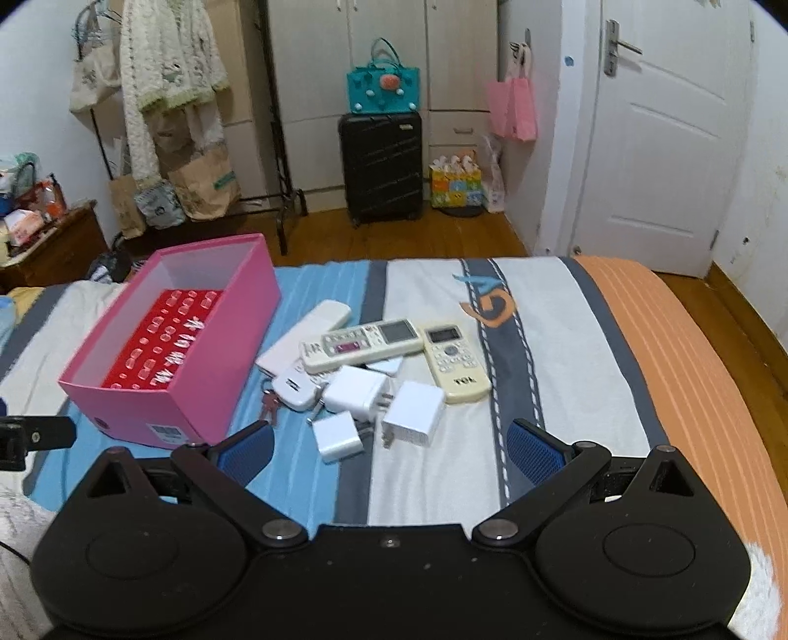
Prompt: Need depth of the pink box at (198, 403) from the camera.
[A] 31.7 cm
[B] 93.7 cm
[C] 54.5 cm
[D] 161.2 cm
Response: A

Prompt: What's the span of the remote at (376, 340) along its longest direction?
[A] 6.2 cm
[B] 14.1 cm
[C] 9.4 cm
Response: B

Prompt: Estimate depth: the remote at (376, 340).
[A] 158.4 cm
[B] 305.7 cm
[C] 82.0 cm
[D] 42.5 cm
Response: D

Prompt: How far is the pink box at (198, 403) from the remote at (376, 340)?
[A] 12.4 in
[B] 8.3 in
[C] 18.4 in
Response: B

